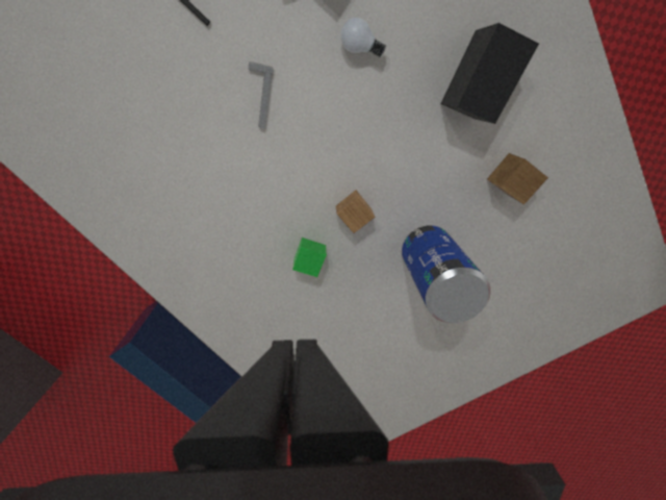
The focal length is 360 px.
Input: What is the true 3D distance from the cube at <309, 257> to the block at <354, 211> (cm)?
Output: 7.8
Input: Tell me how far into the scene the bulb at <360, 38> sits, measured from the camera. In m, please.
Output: 0.336
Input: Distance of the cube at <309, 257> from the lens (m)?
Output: 0.428
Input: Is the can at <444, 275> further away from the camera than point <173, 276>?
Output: No.
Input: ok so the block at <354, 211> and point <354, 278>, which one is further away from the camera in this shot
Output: point <354, 278>
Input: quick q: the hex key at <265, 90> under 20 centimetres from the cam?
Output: No.
